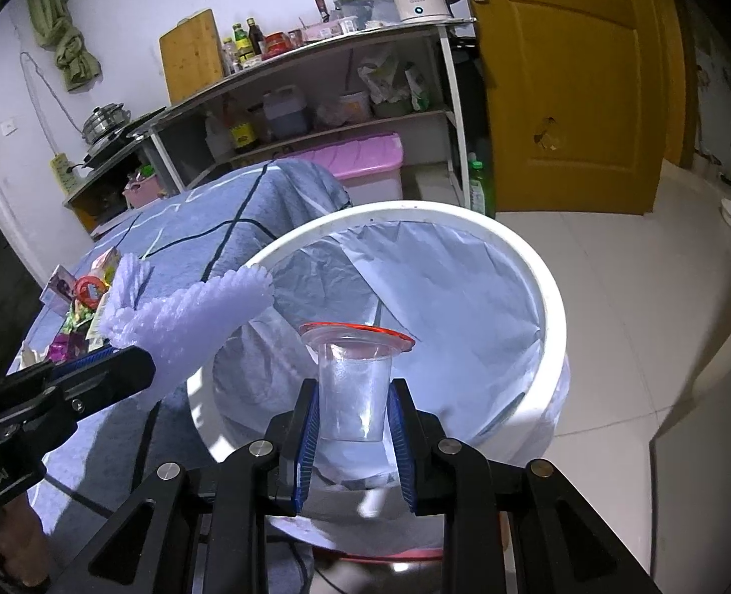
In camera coordinates, the red-rimmed lid near <357, 336> has a depth of 4.6 inches.
Measured from the camera, the point at <248, 248> is 11.7 inches away.
The z-distance from the camera to the point at <132, 372> is 3.7 inches.
Between the point at <220, 480> and the point at <425, 150>, the more distant from the lens is the point at <425, 150>.
The z-distance from the camera to the point at <509, 71> is 27.7 inches.
Seen from the camera, the point at <330, 351> lies at a depth of 4.8 inches.
In camera coordinates, the point at <566, 226> has a depth of 38.3 inches.
